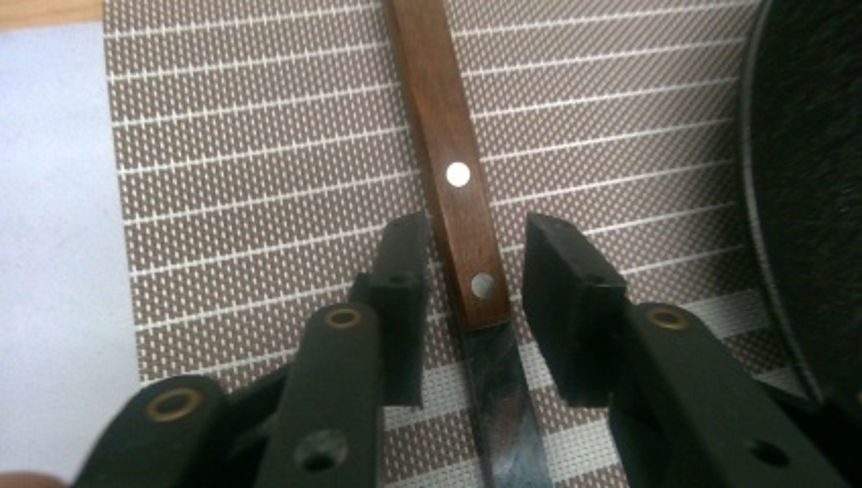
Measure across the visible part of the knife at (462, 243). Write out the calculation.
Physical span ≈ 1.3 cm
Opposite edges: (440, 249), (494, 237)
Apparent span = √((494 − 440)² + (249 − 237)²) = 55 px
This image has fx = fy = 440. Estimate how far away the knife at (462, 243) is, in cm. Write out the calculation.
Depth = focal length × physical span ÷ apparent span = 440 × 1.3 ÷ 55 = 10.4 cm
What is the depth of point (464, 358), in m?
0.109
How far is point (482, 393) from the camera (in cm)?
10.5
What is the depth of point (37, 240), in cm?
10.4
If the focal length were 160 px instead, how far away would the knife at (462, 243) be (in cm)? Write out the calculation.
Depth = focal length × physical span ÷ apparent span = 160 × 1.3 ÷ 55 = 3.8 cm
